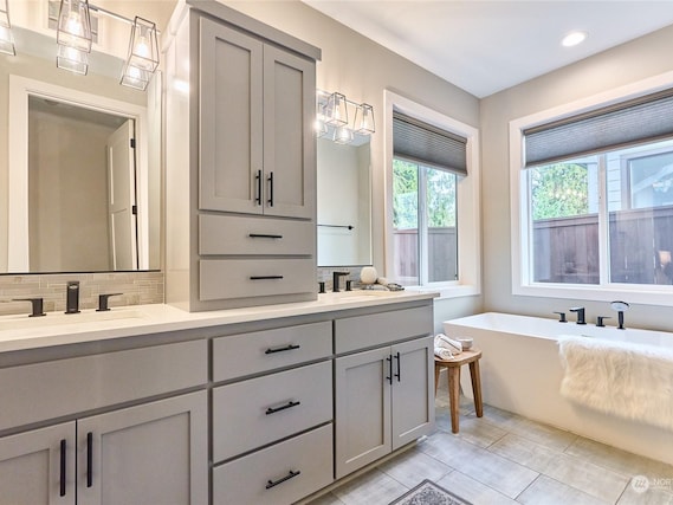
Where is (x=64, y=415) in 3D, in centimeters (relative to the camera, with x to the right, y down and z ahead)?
(-79, 47, 103)

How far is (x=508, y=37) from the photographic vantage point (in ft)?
8.47

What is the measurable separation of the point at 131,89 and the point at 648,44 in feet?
11.4

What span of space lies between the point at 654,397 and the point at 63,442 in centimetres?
266

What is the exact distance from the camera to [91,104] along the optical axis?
5.29ft

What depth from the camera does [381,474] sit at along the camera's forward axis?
1823mm

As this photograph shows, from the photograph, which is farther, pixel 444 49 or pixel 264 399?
pixel 444 49

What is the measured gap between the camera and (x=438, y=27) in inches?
97.6

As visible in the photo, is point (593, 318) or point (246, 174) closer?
point (246, 174)

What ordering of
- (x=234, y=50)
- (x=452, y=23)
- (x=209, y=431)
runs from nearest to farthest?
(x=209, y=431)
(x=234, y=50)
(x=452, y=23)

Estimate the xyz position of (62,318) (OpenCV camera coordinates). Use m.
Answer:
(-1.08, 0.26, 1.39)

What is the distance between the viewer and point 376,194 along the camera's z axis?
2596mm

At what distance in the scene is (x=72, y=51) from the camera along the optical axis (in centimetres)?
152

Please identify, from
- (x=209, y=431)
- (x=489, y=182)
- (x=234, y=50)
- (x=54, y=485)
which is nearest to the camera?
(x=54, y=485)

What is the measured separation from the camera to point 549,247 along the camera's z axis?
3.26 metres

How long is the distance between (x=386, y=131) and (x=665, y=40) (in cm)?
207

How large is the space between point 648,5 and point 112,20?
124 inches

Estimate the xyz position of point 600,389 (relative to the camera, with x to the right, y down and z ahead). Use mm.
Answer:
(1567, 815, 2067)

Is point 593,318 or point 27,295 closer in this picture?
point 27,295

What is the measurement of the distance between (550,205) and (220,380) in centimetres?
324

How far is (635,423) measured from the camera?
77.5 inches

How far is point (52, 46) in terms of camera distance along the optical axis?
150 cm

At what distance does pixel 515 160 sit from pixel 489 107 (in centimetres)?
64
